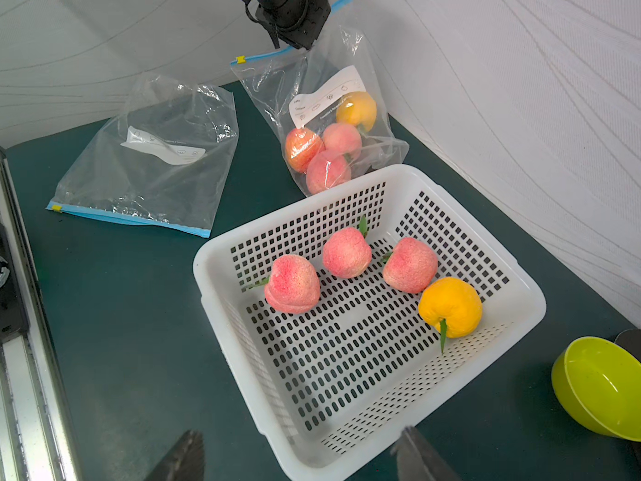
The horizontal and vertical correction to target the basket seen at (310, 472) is 1.1 cm right and 17.0 cm down.
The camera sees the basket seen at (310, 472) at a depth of 26.1 cm.
